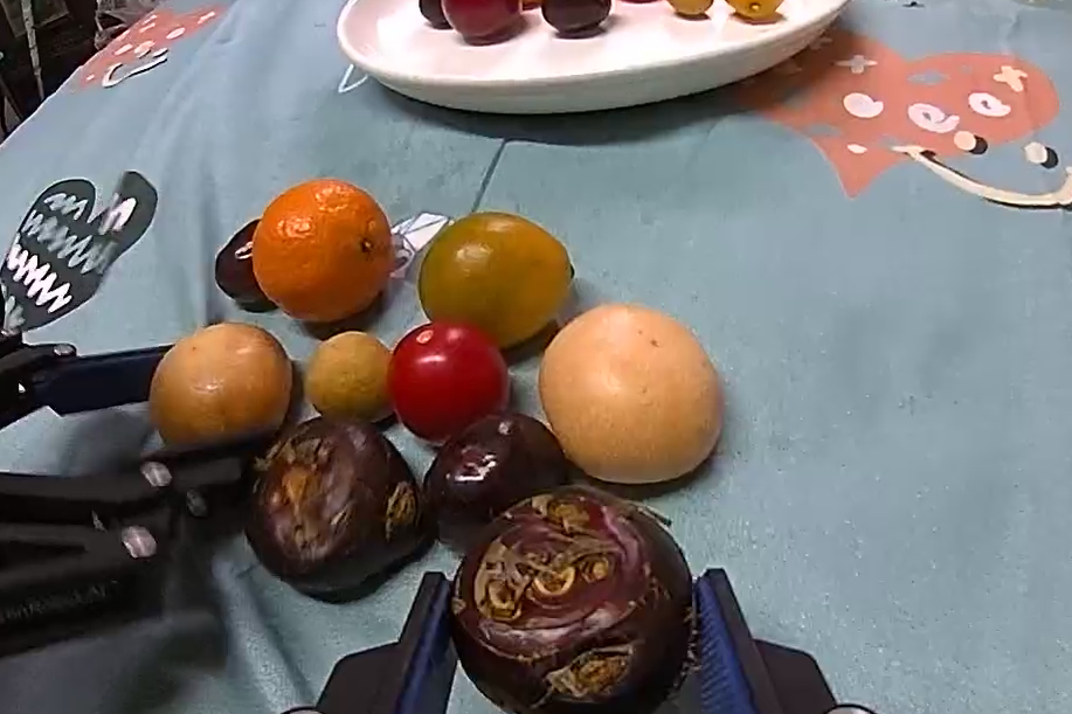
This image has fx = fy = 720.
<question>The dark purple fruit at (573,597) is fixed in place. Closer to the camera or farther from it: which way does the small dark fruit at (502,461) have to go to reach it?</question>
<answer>closer</answer>
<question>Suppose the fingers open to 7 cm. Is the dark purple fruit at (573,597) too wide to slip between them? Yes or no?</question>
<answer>no</answer>
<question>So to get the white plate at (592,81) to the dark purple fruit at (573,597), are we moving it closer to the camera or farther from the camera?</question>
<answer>closer</answer>
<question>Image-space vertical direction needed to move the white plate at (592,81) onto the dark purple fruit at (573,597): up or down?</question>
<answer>down</answer>
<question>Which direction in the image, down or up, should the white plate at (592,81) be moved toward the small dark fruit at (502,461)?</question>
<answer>down</answer>
